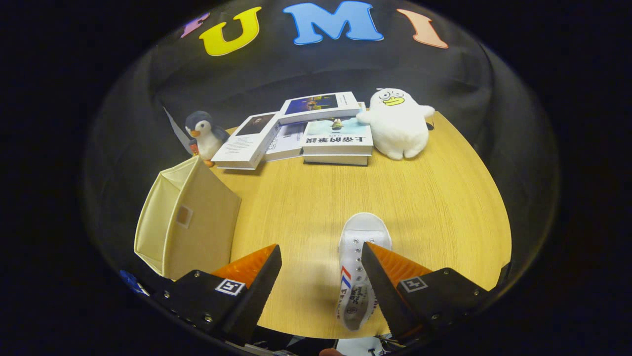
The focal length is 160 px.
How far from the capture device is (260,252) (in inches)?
4.73

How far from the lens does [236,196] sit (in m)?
0.37

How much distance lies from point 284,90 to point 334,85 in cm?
22.0

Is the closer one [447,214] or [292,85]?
[447,214]

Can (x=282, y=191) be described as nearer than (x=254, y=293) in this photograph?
No

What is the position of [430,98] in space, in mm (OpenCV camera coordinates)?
(489, -439, 500)

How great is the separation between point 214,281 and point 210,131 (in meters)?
0.56

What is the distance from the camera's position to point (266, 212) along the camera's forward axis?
1.164 ft

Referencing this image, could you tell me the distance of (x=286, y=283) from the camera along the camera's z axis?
0.815 feet

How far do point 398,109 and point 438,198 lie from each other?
0.801 ft

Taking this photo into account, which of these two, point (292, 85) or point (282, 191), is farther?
point (292, 85)

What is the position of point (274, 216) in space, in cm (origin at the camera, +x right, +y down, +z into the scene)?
(-10.3, 8.3, 34.4)

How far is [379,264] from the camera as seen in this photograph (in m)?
0.10

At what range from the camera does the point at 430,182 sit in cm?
31.5

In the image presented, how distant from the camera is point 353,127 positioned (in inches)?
14.89

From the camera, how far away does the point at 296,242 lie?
300 mm

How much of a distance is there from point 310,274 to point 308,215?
0.14m
